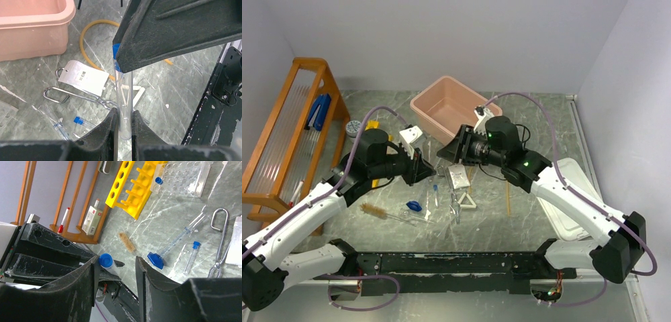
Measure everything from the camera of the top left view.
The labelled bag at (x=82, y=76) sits 0.25 m from the gripper's fingertips.
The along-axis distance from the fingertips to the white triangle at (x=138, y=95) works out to 0.16 m.
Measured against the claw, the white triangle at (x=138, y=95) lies right.
